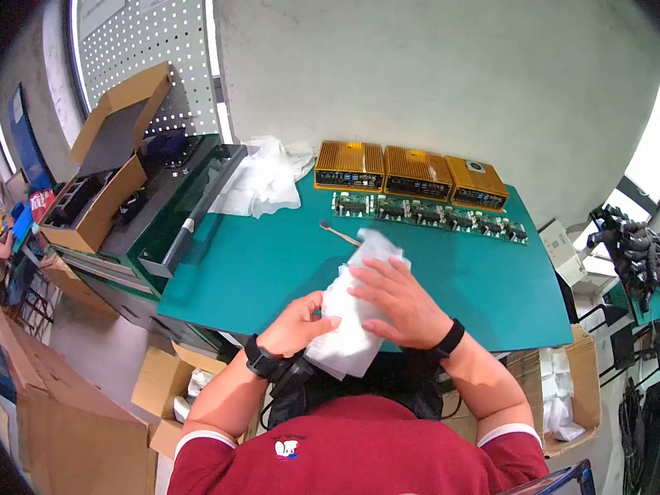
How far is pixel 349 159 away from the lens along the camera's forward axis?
662mm

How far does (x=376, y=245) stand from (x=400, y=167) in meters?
0.39

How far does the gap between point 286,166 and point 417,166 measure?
37.8cm

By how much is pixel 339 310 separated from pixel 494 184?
24.24 inches

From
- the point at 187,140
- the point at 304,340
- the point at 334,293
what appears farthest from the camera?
the point at 187,140

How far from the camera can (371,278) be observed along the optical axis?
31.0 centimetres

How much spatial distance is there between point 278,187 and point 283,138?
0.726 ft

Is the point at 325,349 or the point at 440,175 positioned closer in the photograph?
the point at 325,349

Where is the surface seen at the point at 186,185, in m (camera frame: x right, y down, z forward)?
(-0.354, -0.155, 0.543)

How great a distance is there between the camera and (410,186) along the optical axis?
25.41 inches

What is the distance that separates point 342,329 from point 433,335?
0.409 feet

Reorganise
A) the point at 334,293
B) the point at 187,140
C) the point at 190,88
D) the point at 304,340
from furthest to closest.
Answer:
the point at 187,140 > the point at 190,88 > the point at 334,293 > the point at 304,340

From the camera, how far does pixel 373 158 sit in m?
0.67

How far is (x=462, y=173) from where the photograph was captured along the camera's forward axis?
0.64 meters

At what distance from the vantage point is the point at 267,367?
30.1 cm

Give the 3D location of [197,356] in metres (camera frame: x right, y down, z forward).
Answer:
(-0.515, 0.409, 0.813)

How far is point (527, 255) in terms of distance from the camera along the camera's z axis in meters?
0.53

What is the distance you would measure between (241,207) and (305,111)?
0.35 m

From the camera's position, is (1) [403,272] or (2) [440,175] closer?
(1) [403,272]

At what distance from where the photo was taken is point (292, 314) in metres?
0.33

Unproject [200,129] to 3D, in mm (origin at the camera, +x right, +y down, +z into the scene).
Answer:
(-409, -370, 657)

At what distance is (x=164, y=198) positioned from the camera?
0.49m
